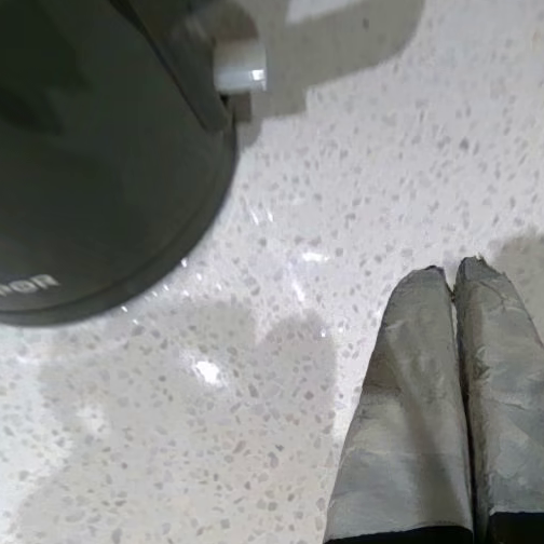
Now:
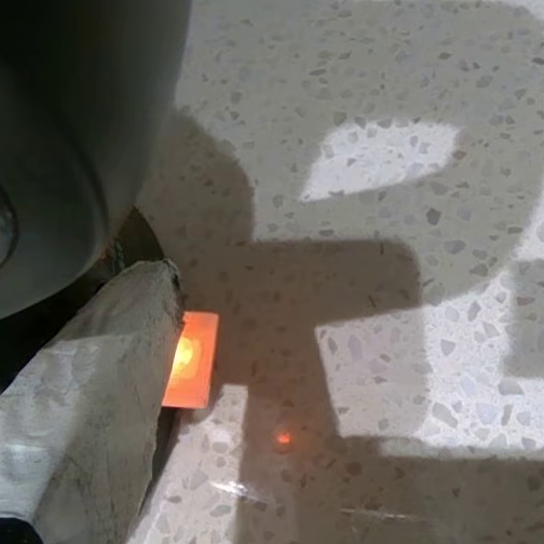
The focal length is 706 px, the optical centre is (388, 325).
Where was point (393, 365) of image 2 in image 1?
[356, 102]
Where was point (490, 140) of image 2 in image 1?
out of view
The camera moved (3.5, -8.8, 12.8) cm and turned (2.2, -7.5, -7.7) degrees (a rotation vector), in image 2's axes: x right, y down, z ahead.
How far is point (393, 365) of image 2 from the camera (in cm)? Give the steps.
In image 1: (356, 102)
Lens distortion: small
Without the rotation = (356, 102) rotated by (-2.2, 7.5, 7.7) degrees = (476, 134)
Parallax in y = 134 - 365 = -231 px
Pixels from centre = 134 - 325 = -191 px
Depth = (focal length * move down - pixels from centre * move ahead) / parallax = (706 * (-8.8) - (-191) * 12.8) / (-231) = (-6212.8 - (-2444.8)) / (-231) = -3768 / (-231) = 16.3 cm
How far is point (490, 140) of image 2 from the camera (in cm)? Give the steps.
In image 1: out of view, so can't triangulate
Depth by eye ≈ 17.9 cm
